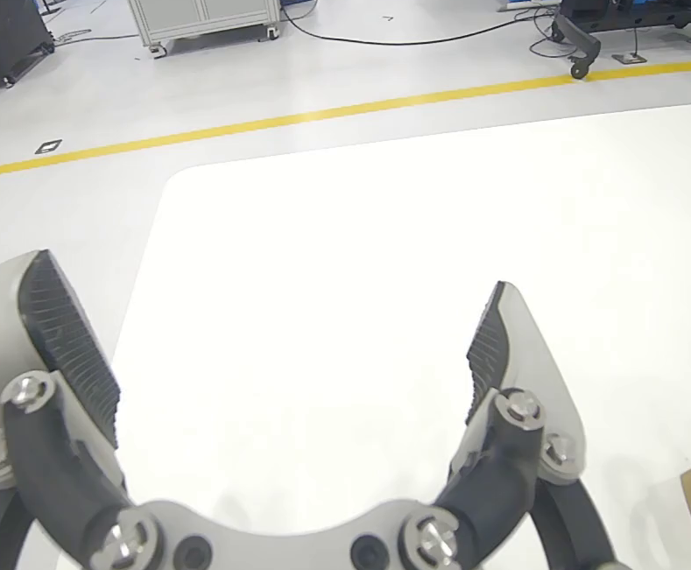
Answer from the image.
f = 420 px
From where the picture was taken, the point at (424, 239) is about 34.8 cm away.
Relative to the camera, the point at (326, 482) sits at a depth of 23.1 cm.
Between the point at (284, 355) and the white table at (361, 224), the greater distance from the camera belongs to the white table at (361, 224).
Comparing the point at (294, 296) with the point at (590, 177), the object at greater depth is the point at (590, 177).
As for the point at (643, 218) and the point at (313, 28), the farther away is the point at (313, 28).
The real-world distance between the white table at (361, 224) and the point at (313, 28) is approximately 301.0 cm.
